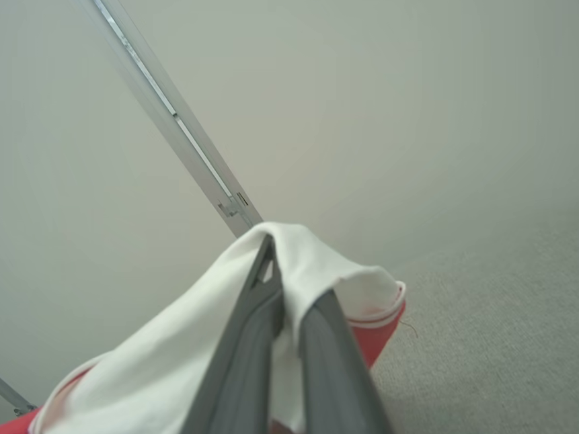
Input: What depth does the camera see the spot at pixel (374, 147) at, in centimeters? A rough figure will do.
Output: 66 cm.
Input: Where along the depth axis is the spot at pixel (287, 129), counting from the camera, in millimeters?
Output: 655 mm.
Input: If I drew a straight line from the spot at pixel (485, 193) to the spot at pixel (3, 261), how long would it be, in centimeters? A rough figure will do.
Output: 115 cm.
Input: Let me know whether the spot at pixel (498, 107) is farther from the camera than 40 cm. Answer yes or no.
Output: Yes.
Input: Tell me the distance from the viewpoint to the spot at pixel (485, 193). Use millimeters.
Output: 695 mm.
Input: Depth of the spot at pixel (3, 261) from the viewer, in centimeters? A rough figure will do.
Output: 79 cm.
